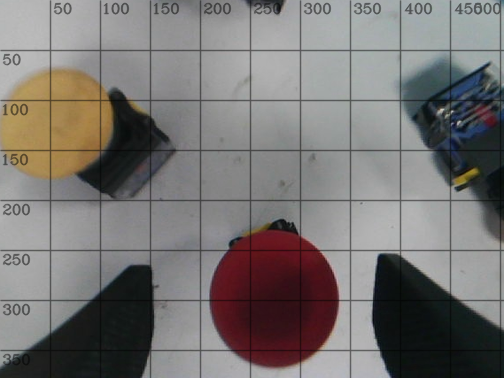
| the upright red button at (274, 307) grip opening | 3.9 centimeters |
